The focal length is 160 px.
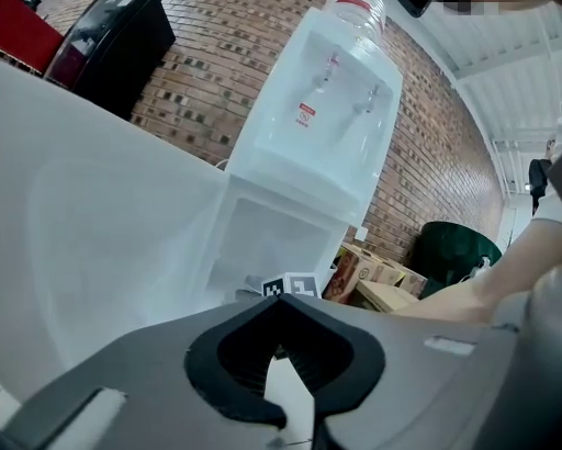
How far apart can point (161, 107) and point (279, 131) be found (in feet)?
2.661

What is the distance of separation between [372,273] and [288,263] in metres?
0.423

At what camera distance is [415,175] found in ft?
3.391

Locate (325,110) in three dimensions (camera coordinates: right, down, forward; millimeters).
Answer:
(88, -216, 267)

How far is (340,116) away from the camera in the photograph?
0.899 feet

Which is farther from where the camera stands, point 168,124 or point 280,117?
point 168,124

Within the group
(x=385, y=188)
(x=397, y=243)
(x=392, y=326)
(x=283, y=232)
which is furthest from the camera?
(x=397, y=243)

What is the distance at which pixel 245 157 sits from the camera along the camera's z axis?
9.21 inches

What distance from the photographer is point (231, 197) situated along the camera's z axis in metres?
0.251

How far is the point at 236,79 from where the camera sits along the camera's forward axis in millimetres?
640

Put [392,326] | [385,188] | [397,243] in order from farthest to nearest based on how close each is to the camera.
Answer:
[397,243] > [385,188] > [392,326]

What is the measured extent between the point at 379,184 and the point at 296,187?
95.2 cm

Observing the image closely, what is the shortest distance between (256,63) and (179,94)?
0.444 meters

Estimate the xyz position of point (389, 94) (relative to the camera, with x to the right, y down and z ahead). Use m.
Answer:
(0.249, -0.282, 0.269)

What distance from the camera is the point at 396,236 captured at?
1112 mm

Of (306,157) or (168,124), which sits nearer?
(306,157)

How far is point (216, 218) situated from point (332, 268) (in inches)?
20.29

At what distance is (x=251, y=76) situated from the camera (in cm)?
65.1

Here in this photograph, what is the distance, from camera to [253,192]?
25.7cm

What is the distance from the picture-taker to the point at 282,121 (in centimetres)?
25.0

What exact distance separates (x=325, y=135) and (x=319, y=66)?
0.439 ft

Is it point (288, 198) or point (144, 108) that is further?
point (144, 108)

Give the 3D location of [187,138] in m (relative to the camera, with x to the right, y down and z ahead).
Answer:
(-0.459, -0.416, 0.669)
